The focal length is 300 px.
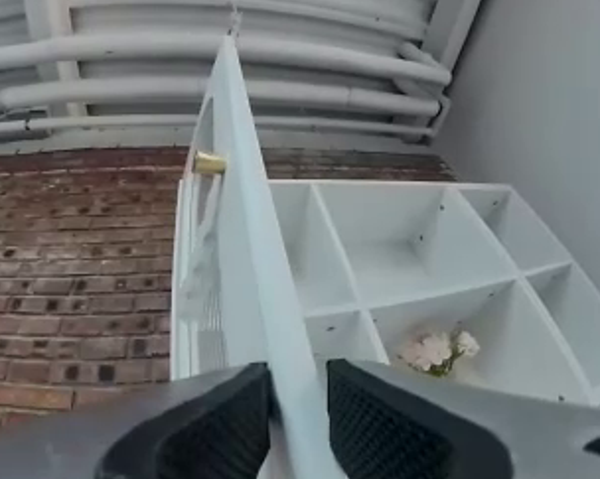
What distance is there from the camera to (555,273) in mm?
673

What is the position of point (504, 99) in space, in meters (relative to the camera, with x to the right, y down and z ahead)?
(0.916, -0.610, 1.102)

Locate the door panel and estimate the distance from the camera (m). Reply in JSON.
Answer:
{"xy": [249, 229], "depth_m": 0.146}

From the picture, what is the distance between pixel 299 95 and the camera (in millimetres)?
1092

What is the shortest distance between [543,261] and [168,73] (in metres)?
1.60

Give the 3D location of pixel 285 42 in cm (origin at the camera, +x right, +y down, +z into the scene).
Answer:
(-5.1, -71.8, 95.5)

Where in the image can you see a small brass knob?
[206, 164]

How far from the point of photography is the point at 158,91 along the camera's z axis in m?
0.95

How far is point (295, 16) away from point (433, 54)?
2.450ft

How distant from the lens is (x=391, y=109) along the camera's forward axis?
4.034 ft

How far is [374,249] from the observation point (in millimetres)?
882

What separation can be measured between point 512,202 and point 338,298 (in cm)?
73.0

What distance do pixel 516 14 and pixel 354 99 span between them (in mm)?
840

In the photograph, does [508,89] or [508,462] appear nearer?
[508,462]

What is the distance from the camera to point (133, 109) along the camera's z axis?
1.06 meters

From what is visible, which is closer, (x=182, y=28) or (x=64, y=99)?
(x=64, y=99)

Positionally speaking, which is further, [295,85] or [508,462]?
[295,85]

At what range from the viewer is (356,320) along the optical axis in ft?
1.55

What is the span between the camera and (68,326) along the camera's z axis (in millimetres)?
616
